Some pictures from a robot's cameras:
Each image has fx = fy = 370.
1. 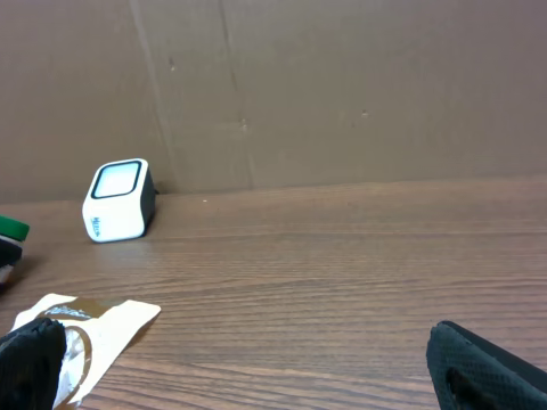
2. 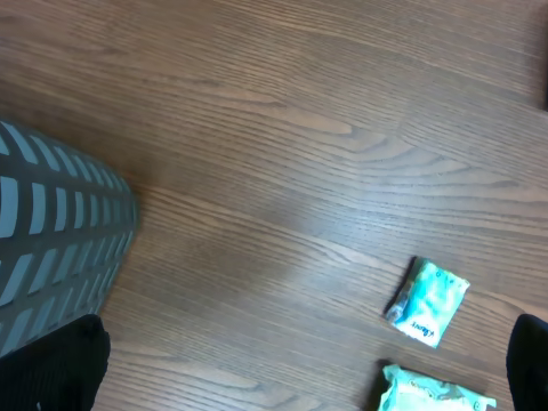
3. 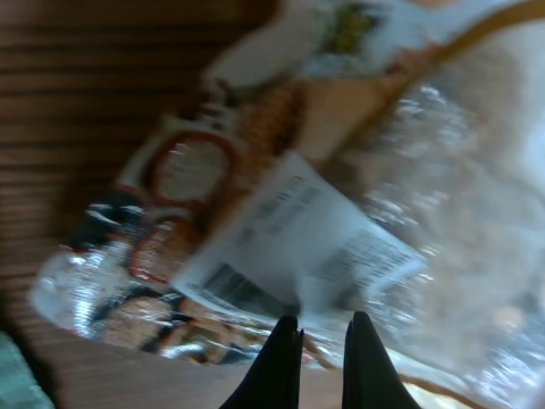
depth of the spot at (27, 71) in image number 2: 395 millimetres
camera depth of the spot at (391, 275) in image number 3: 99 millimetres
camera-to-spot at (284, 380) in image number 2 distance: 381 millimetres
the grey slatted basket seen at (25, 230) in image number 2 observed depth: 177 millimetres
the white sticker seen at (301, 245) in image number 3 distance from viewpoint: 95 millimetres
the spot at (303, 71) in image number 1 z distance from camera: 554 millimetres
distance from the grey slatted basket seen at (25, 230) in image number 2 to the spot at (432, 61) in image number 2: 389 millimetres
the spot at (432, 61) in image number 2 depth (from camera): 386 millimetres
